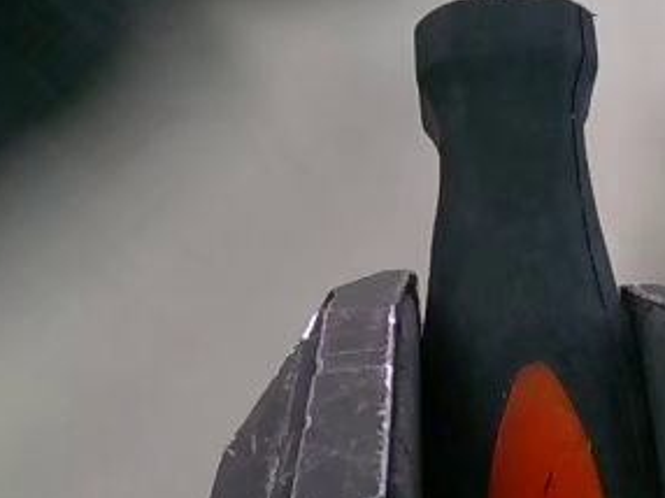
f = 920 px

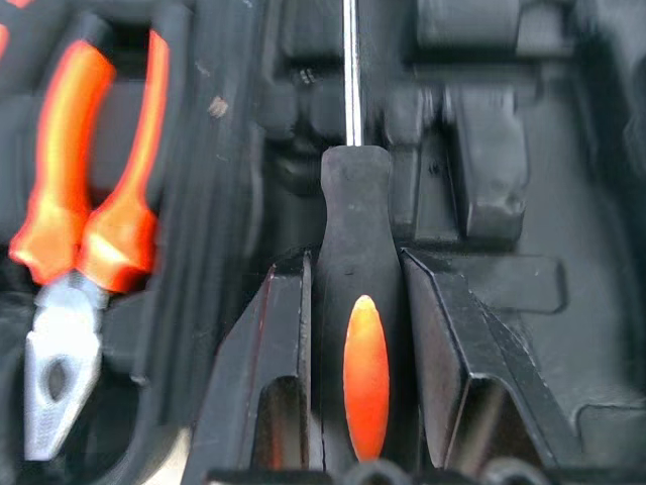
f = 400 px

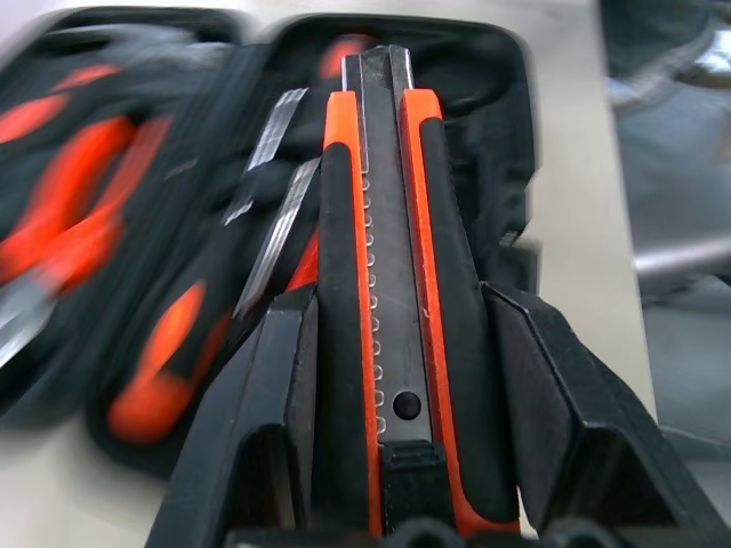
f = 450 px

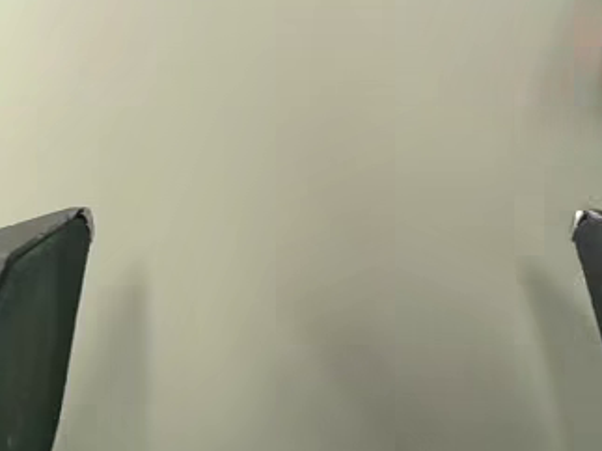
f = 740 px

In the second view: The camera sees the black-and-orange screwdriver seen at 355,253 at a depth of 86 mm.
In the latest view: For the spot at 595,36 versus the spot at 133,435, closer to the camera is the spot at 133,435.
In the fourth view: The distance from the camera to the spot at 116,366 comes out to 114 mm.
